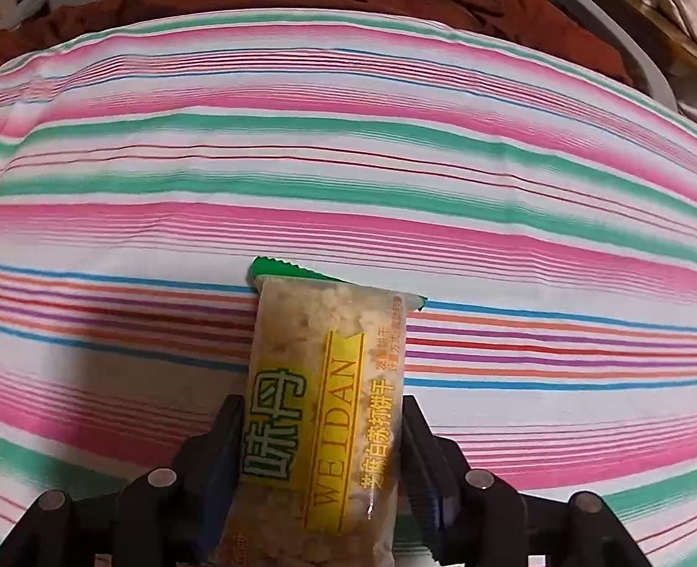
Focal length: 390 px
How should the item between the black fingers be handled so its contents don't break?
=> Grip it gently, without squeezing.
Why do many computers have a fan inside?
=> The fan moves air over the hot parts to keep them from overheating.
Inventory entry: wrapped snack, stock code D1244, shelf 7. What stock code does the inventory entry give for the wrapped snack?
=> D1244
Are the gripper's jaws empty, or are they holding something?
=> They are holding something, with one jaw on each side of it.
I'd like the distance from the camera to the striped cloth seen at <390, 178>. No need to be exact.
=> 168 mm
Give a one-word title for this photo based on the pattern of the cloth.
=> Stripes
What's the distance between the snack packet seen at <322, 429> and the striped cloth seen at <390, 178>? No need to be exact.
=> 114 mm
